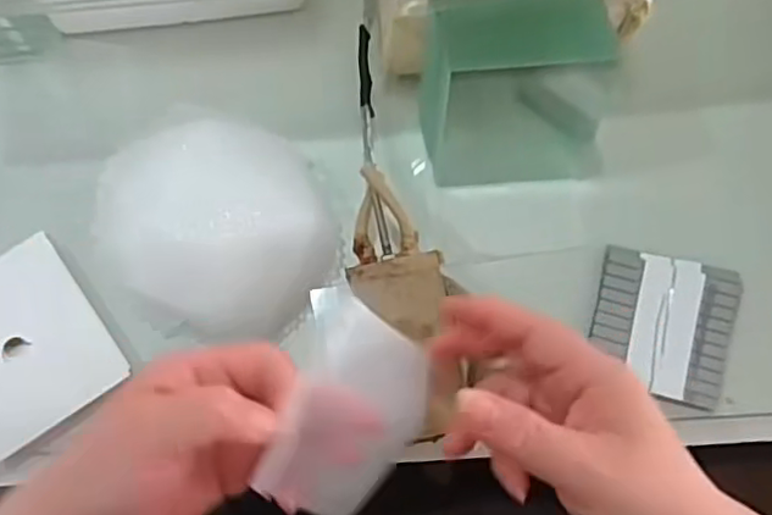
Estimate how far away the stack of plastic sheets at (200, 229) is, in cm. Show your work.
Endpoints: (91, 229), (339, 229)
Actual size ≈ 14.7 cm
Apparent size = 339 - 91 = 248 px
Focal length ≈ 740 px
Distance = focal length · actual size / apparent size = 740 · 14.7 / 248 = 43.9 cm
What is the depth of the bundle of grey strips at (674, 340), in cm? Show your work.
Endpoints: (693, 261), (663, 403)
Actual size ≈ 8.4 cm
Apparent size = √((693 - 663)² + (403 - 261)²) = 145 px
Distance = focal length · actual size / apparent size = 740 · 8.4 / 145 = 42.9 cm
